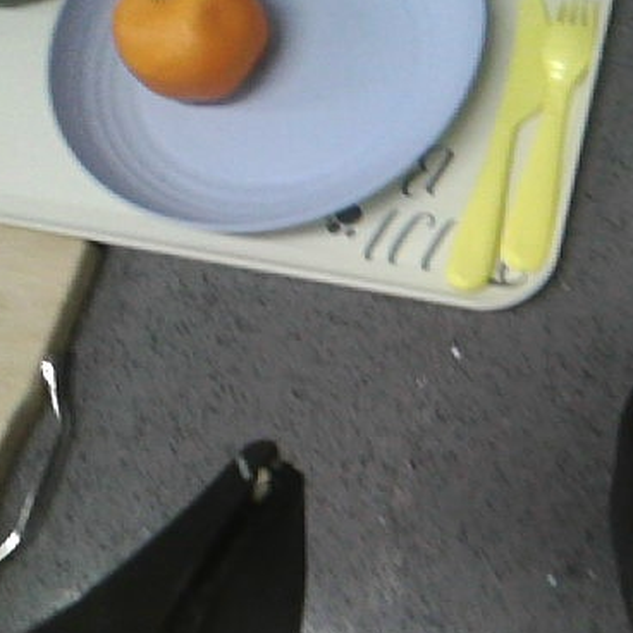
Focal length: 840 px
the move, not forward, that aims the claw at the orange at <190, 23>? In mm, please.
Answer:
left 120 mm, up 37 mm
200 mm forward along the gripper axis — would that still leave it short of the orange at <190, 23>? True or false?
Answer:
true
